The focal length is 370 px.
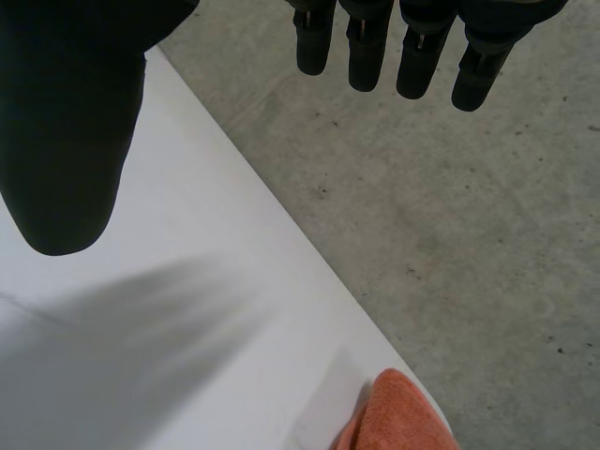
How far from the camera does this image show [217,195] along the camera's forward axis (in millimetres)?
471

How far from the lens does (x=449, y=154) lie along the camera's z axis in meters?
0.593

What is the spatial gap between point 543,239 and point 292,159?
425mm

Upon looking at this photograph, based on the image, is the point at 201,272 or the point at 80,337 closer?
the point at 80,337

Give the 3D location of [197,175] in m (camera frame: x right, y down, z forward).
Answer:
(-0.125, -0.058, 0.463)

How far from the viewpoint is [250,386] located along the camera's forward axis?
0.281m

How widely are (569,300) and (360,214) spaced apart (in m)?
0.345

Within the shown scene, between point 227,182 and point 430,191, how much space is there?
1.078ft

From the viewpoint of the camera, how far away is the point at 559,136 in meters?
0.546

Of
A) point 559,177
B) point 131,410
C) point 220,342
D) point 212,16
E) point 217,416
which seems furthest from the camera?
point 212,16

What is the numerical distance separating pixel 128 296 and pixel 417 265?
49.2 centimetres

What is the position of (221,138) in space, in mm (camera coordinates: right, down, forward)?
(-134, -150, 662)

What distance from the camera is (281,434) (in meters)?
0.274

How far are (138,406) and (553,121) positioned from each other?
2.087 ft

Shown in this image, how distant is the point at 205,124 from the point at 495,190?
19.27 inches

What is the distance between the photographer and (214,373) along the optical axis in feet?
0.856

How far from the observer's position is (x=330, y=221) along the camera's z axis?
0.660 meters

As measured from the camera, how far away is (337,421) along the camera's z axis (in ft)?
1.125

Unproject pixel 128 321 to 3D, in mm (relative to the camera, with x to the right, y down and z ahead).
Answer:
(-106, 63, 233)

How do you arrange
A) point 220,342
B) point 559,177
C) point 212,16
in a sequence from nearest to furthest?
point 220,342
point 559,177
point 212,16

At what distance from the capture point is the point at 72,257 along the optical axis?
23.2cm

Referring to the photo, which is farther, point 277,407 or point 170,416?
point 277,407

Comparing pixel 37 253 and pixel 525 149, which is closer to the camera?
pixel 37 253
